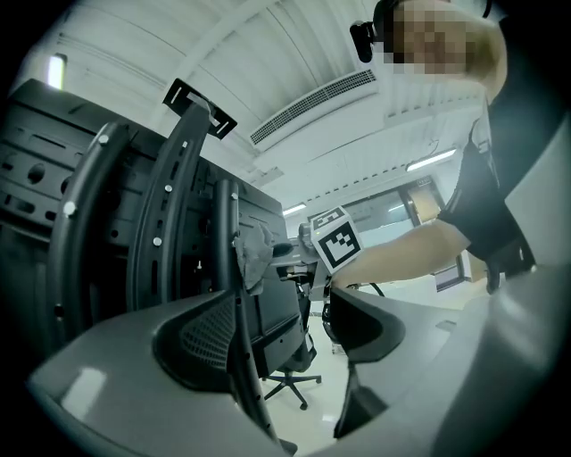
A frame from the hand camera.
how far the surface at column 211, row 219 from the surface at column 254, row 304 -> Approximately 29 cm.
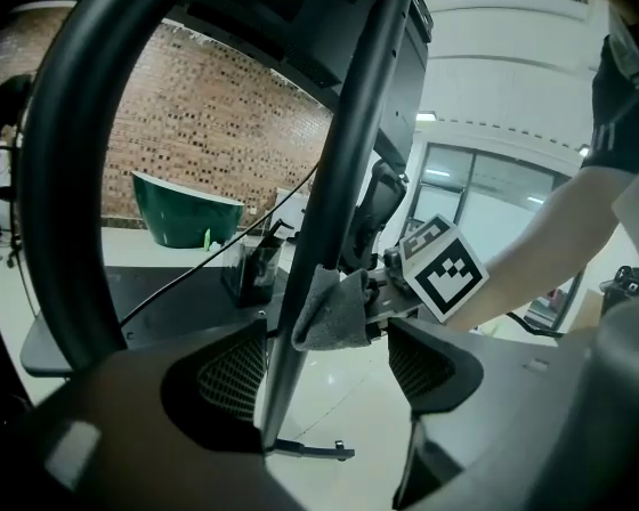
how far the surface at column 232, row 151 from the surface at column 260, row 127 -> Approximately 54 cm.
